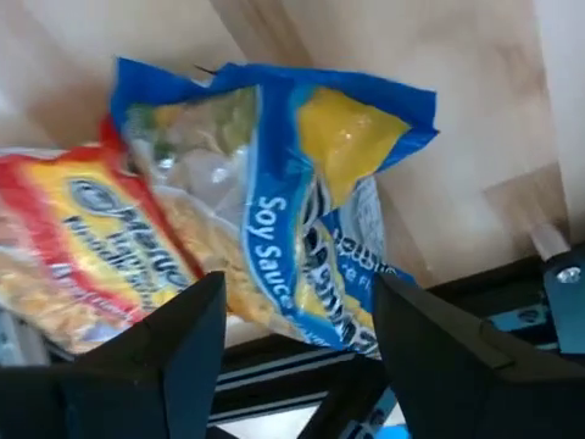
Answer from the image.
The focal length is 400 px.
Input: is the spot at pixel (555, 198) closer than 10 centimetres to the camera
Answer in JSON.
Output: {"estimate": false}
Input: what is distance of the spot at pixel (265, 209) to the camera
Give it in cm. No need to be exact. Answer in JSON.
Output: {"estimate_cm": 12}
Input: Find the distance between the blue packet at pixel (284, 196) and the camera. Give it in cm. No need to be exact. Answer in JSON.
Output: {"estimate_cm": 11}
Input: i need the depth for the spot at pixel (495, 79)
Give it in cm. No need to be exact. Answer in JSON.
Output: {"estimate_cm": 15}
Input: Which of these two is further from the camera: the spot at pixel (254, 395), the spot at pixel (527, 139)? Answer in JSON.
Output: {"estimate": "spot at pixel (254, 395)"}
Input: What is the distance between the camera and the spot at pixel (285, 304), in cm? No need to be exact. Answer in JSON.
Output: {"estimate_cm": 13}
Input: how far is it the spot at pixel (265, 209) to the spot at pixel (527, 139)
Give it in cm. No need to be exact. Answer in JSON.
Output: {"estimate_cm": 12}
